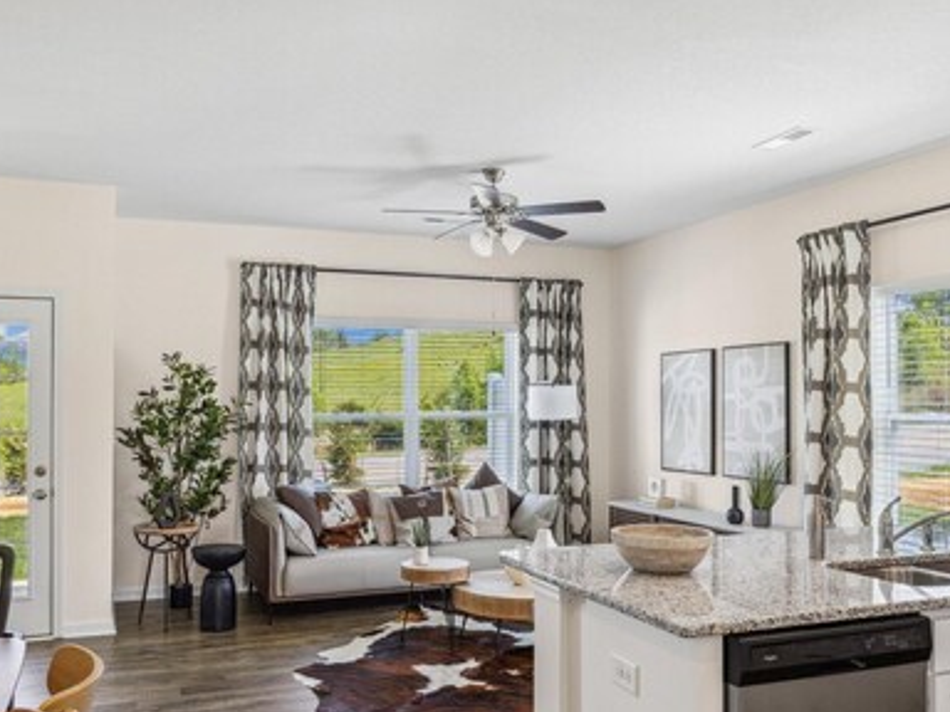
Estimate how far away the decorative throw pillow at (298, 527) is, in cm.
563.7
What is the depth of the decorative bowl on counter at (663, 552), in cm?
247.7
